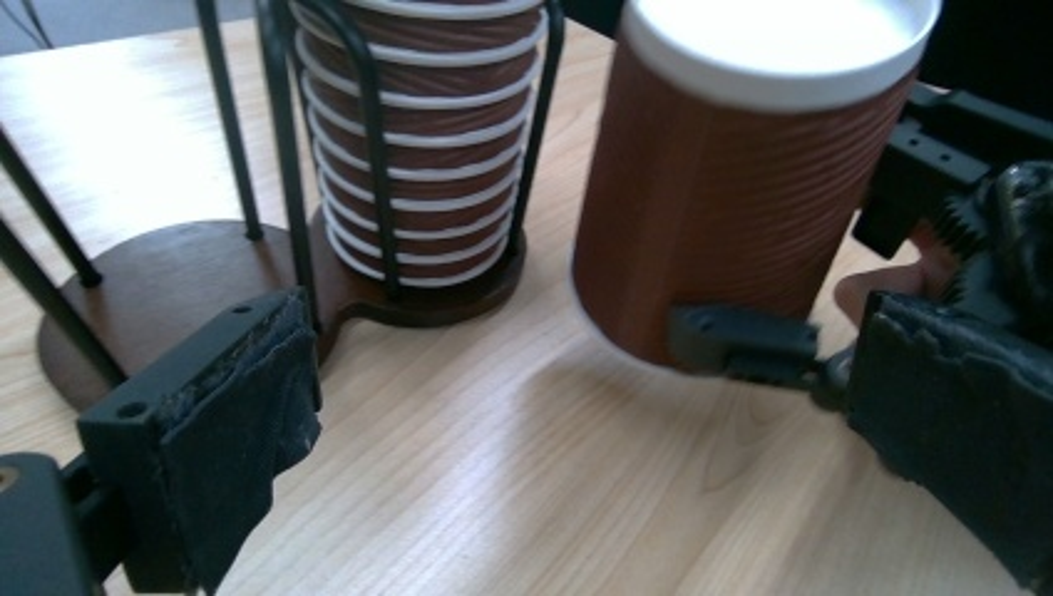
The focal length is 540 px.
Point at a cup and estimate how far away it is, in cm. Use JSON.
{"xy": [758, 88], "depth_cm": 12.1}
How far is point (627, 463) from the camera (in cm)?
21.3
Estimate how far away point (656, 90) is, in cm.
13.3
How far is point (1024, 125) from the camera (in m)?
0.16
